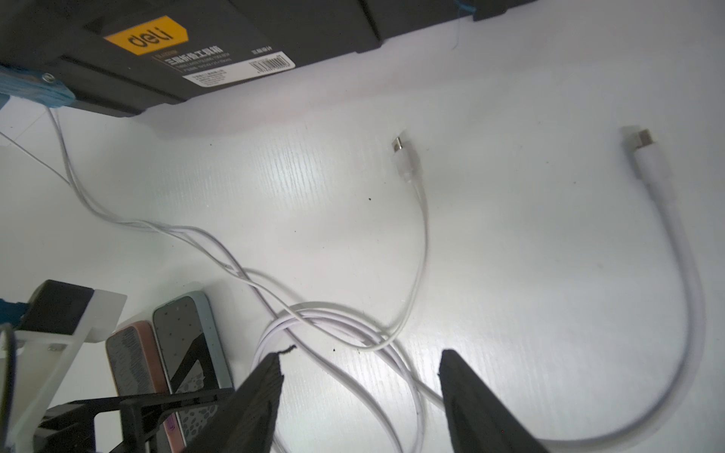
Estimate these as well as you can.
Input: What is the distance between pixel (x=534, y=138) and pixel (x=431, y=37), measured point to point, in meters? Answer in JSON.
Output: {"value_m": 0.084}
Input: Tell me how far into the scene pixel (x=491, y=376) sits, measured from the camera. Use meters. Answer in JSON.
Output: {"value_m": 0.151}
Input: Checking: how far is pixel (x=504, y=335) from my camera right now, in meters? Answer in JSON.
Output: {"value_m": 0.148}
